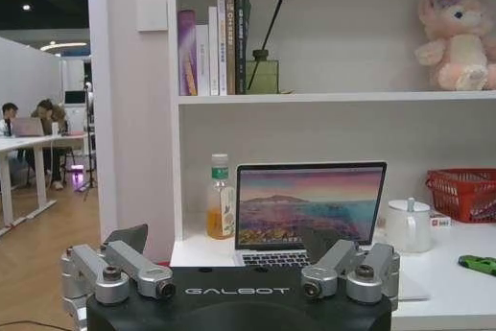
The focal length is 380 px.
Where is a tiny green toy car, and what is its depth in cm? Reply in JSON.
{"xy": [490, 266], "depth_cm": 69.7}
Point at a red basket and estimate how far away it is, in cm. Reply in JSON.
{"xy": [467, 195], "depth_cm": 96.2}
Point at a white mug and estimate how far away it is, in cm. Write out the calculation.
Location: (408, 218)
Edges: (408, 199), (408, 251)
Apparent size = 251 − 199 = 52 px
Actual size ≈ 11.5 cm
Depth = focal length × actual size ÷ apparent size = 380 × 11.5 ÷ 52 = 84.0 cm
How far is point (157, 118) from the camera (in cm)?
111.8
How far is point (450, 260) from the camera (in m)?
0.766
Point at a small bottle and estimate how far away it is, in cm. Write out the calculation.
Location: (222, 194)
Edges: (221, 153), (221, 238)
Apparent size = 238 − 153 = 85 px
Actual size ≈ 20.3 cm
Depth = focal length × actual size ÷ apparent size = 380 × 20.3 ÷ 85 = 90.8 cm
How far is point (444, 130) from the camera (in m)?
1.121
